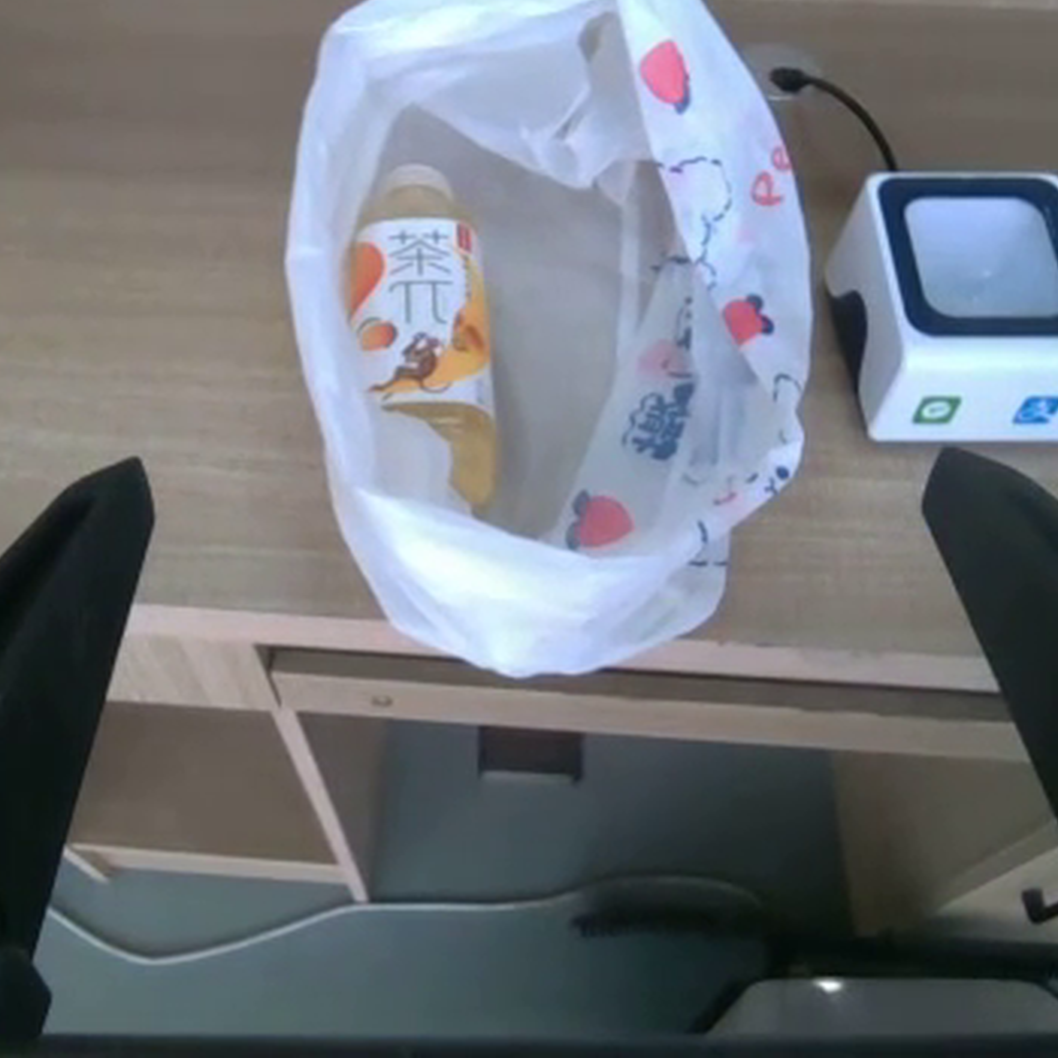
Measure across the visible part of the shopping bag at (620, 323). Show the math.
Actual size ≈ 21.2 cm
Edge pixels: (294, 323), (811, 323)
Apparent size = 811 - 294 = 517 px
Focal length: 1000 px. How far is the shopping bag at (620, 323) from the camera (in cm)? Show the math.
Distance from the camera = focal length * actual size / apparent size = 1000 * 21.2 / 517 = 41.0 cm
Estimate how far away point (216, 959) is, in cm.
101.1
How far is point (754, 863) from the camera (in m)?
1.06
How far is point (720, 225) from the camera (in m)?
0.45
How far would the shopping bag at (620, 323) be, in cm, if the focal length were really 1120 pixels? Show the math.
Distance from the camera = focal length * actual size / apparent size = 1120 * 21.2 / 517 = 45.9 cm
